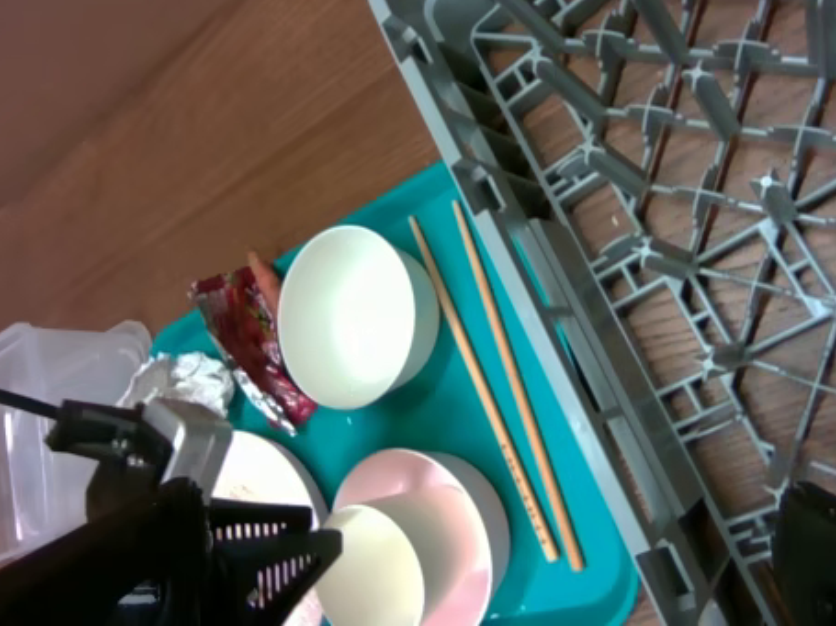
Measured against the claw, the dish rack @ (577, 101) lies right.
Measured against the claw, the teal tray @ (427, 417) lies left.
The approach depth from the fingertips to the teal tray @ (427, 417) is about twenty-six centimetres.
